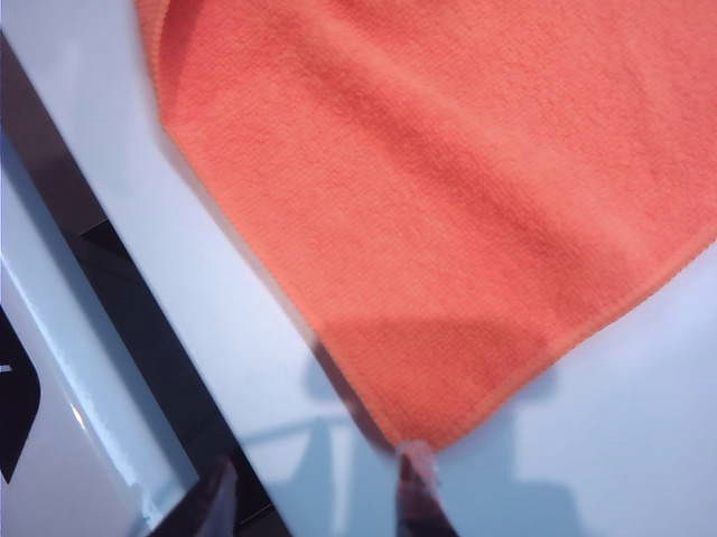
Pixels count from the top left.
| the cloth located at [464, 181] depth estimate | 17.9 centimeters |
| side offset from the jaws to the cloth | right 4.2 centimeters |
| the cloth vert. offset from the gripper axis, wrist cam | up 1.4 centimeters |
